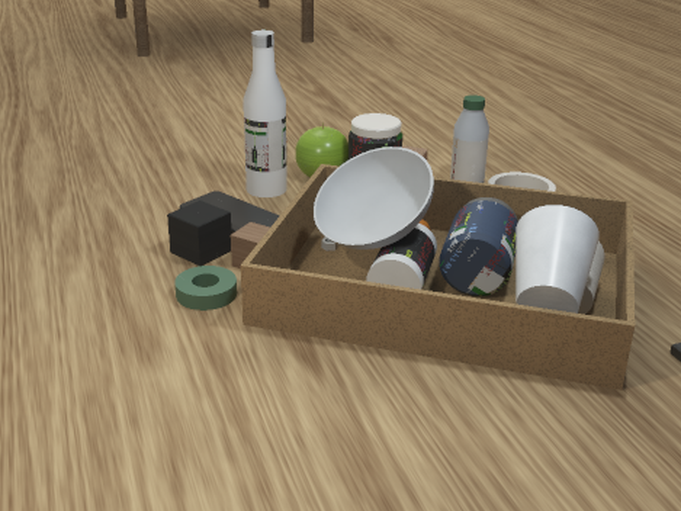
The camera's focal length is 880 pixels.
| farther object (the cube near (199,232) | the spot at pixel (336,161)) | the spot at pixel (336,161) |
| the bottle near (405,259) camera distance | 0.98m |
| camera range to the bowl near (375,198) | 1.08m |
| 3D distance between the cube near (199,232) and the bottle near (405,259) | 0.26m |
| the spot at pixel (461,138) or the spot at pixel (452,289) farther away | the spot at pixel (461,138) |
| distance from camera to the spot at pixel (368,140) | 1.25m |
